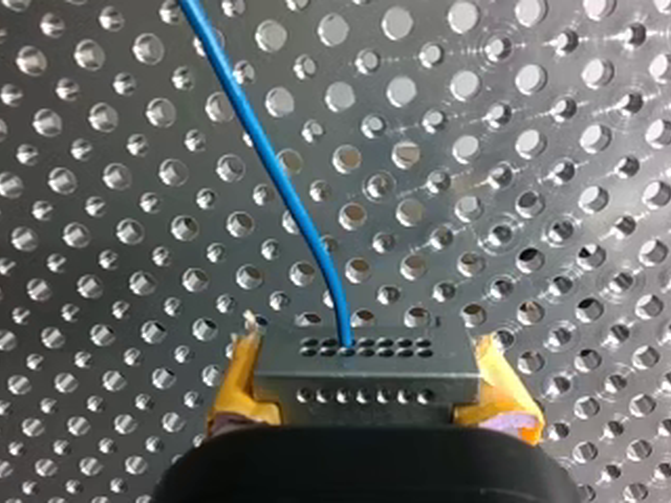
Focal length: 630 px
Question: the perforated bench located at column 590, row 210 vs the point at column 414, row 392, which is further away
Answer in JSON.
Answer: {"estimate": "perforated bench located at column 590, row 210"}

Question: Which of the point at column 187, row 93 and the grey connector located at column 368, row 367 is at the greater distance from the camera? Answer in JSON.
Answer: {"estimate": "point at column 187, row 93"}

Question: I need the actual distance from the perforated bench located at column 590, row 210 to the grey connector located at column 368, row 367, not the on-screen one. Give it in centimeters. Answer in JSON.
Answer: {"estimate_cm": 12.9}

